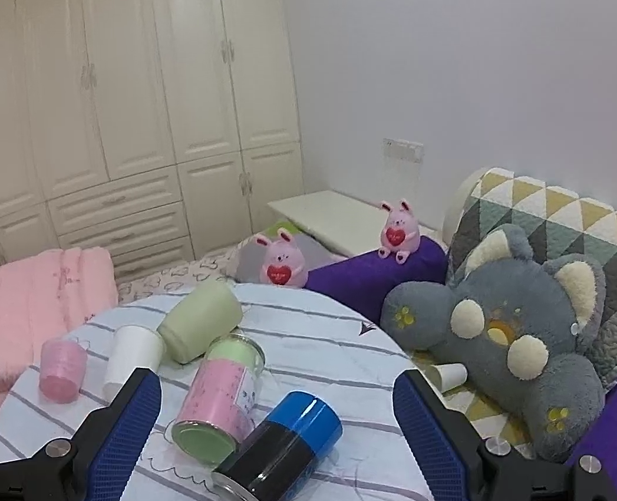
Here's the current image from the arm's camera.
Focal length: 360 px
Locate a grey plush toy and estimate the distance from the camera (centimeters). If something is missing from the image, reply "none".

x=506, y=336, 68.7 cm

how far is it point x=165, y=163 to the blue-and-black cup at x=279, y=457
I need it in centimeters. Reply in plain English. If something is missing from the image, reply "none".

196.1 cm or so.

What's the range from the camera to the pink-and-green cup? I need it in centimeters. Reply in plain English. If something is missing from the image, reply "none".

Depth: 30.0 cm.

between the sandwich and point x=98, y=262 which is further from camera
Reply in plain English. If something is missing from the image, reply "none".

none

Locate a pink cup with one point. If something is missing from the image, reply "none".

x=62, y=369

